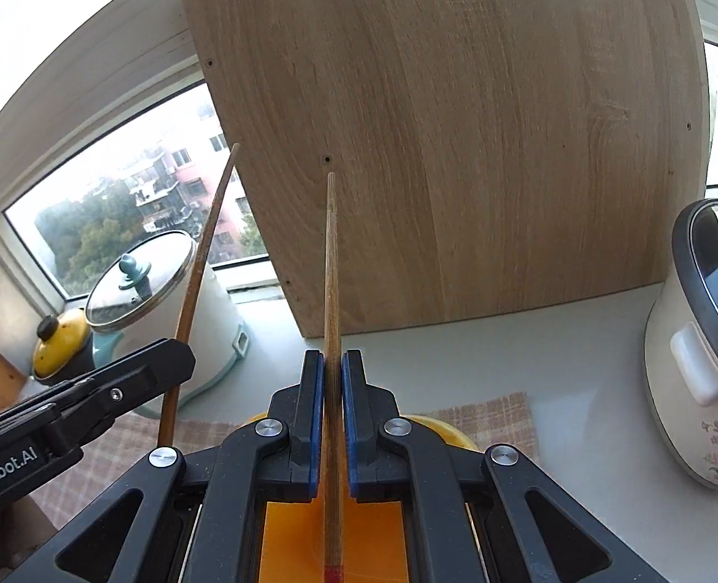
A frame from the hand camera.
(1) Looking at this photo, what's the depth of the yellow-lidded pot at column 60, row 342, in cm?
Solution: 38.1 centimeters
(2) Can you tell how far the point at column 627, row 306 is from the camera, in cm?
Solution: 32.4 centimeters
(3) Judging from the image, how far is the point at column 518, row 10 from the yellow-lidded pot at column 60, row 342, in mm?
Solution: 704 millimeters
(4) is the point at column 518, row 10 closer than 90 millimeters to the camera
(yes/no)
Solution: no
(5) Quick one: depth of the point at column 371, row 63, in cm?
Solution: 23.4 centimeters
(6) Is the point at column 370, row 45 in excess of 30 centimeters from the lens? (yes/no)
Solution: no
